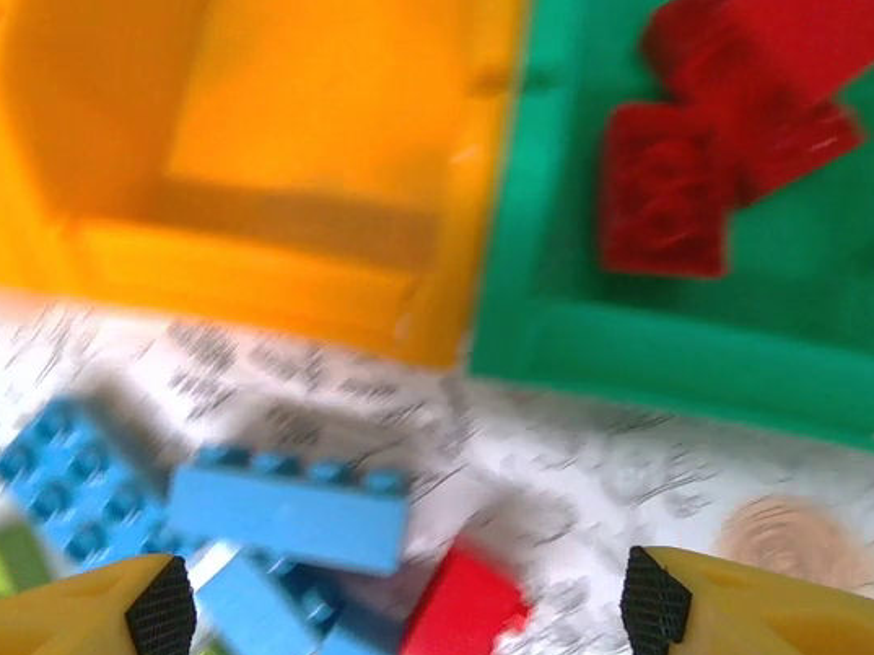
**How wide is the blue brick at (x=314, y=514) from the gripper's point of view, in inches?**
~1.0 in

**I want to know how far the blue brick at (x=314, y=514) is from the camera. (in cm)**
~16.6 cm

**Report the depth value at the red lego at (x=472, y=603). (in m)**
~0.159 m

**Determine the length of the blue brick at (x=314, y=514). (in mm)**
~63 mm

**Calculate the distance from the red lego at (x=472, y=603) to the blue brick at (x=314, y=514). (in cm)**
~4.6 cm

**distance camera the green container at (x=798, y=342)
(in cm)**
~14.7 cm

